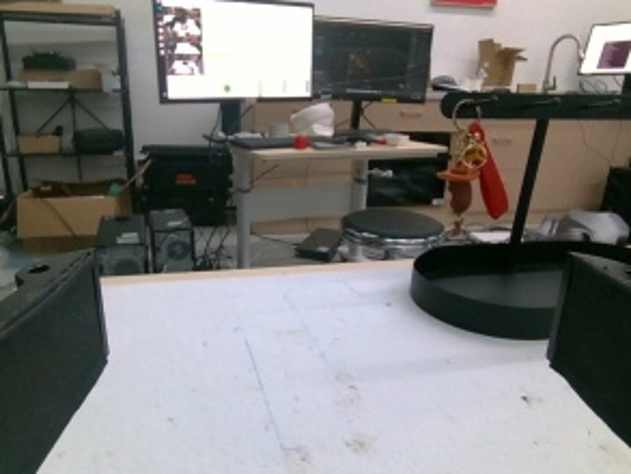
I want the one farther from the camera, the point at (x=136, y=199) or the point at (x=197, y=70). The point at (x=136, y=199).
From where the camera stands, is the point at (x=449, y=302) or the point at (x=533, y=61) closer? The point at (x=449, y=302).
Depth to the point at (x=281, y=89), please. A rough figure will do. 1.8 meters.
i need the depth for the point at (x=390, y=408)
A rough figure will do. 0.3 meters.
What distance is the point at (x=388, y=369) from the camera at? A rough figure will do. 0.3 meters.
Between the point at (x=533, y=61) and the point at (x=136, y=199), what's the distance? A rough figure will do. 3.0 meters.
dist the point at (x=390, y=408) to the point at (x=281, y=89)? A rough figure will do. 1.7 meters.
